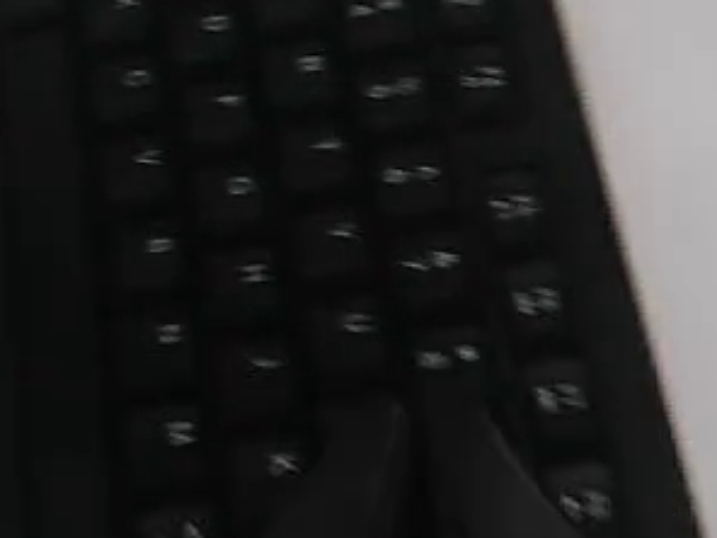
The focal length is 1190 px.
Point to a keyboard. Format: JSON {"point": [231, 144]}
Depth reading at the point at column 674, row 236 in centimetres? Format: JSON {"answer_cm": 24.6}
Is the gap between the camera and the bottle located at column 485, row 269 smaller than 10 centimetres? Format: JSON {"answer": null}
